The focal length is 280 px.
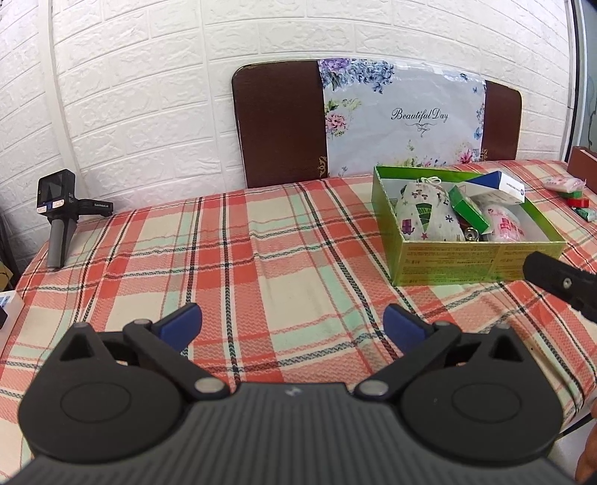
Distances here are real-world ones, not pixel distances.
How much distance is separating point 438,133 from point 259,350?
24.43 inches

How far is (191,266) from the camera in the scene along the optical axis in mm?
365

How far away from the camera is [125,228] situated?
459 millimetres

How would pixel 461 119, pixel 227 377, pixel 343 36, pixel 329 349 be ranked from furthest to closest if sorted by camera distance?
1. pixel 461 119
2. pixel 343 36
3. pixel 329 349
4. pixel 227 377

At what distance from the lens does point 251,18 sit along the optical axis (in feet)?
1.279

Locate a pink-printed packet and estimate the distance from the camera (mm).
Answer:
(507, 227), 302 mm

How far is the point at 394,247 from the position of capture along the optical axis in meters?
0.310

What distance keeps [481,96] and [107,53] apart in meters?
0.872

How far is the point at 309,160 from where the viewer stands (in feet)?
1.826

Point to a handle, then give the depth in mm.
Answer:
[58, 208], 366 mm

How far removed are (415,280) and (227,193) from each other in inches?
15.48

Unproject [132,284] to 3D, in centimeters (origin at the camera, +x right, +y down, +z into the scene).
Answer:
(-21.5, 5.9, 33.5)

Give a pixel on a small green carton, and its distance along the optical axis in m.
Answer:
(468, 210), 0.316 m

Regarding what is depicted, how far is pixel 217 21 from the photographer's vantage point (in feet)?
1.246

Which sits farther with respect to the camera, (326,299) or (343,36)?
(343,36)

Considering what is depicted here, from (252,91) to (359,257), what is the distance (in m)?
0.356

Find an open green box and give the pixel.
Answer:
(466,261)

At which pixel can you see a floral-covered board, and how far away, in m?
(403,115), 0.534 m

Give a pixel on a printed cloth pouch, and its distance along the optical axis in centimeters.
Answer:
[425,216], 33.2 centimeters

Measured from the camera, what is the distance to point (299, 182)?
580 millimetres

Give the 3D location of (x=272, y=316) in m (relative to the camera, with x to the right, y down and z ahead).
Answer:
(-0.019, 0.081, 0.293)

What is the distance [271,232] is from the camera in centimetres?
41.8

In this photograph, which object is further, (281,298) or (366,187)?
(366,187)
